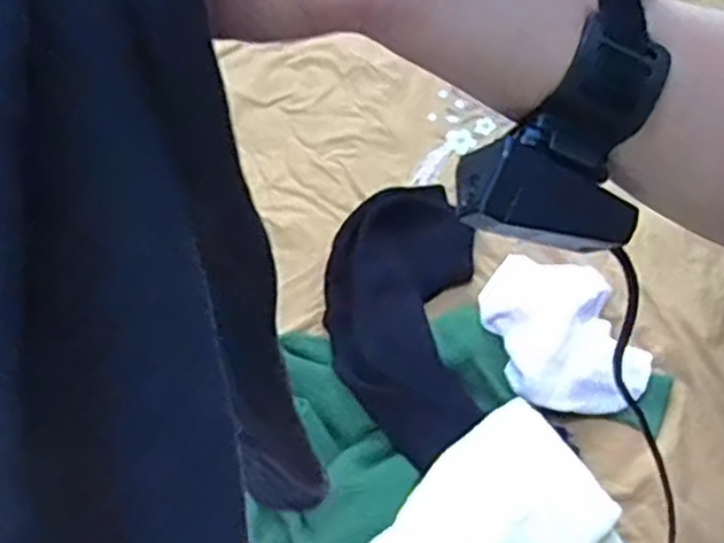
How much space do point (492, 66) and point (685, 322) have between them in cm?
80.8

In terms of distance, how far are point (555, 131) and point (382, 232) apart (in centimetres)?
79.4

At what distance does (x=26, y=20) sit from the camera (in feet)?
0.69

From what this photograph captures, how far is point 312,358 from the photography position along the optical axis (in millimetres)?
1051

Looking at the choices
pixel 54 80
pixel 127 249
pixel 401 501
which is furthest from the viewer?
pixel 401 501

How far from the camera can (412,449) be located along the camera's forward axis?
3.110 feet

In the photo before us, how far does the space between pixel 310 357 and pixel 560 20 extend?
80.9 cm

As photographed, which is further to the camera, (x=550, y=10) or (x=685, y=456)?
(x=685, y=456)

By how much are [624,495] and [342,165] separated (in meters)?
0.60

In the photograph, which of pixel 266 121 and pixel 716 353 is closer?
pixel 716 353

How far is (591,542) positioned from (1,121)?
807mm

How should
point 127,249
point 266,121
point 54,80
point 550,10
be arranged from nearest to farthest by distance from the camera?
point 54,80 < point 127,249 < point 550,10 < point 266,121

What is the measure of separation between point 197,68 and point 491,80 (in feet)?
0.35

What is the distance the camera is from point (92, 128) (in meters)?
0.23

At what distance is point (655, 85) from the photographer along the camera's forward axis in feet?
0.95

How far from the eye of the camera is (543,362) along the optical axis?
3.203 feet

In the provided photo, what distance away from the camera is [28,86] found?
214 millimetres

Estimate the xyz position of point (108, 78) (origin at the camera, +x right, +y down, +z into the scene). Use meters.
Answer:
(-0.069, -0.053, 0.230)

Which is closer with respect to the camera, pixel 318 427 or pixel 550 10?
pixel 550 10

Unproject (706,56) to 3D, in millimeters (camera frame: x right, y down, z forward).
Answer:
(132, -82, 301)

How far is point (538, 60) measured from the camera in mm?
279

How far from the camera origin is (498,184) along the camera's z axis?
29.3 centimetres

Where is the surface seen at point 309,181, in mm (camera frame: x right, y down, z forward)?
(-76, -132, 1209)
